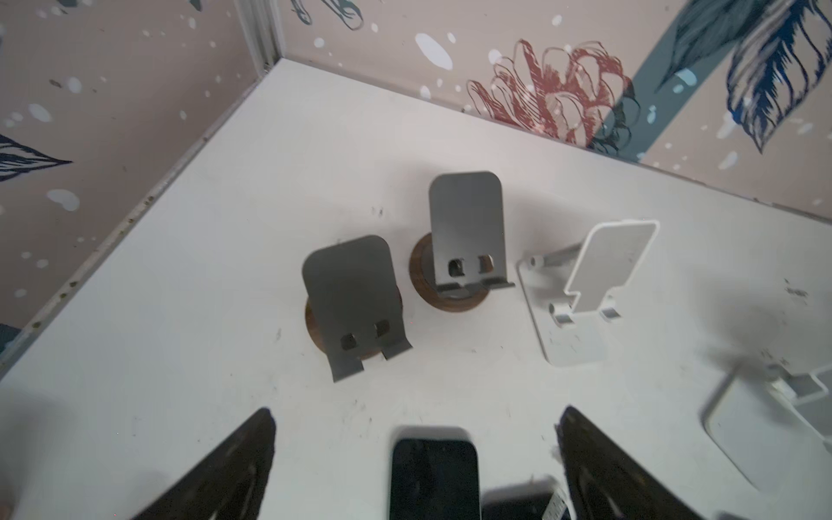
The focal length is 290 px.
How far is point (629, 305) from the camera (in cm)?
33.5
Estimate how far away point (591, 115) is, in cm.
45.4
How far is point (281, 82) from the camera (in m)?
0.435
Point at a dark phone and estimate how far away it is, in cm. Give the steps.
Pixel: (434, 481)
Edges: (391, 479), (478, 479)
Apparent span = 478 − 391 = 87 px
Physical span ≈ 7.1 cm
Distance = focal length × physical span ÷ apparent span = 290 × 7.1 ÷ 87 = 23.7 cm
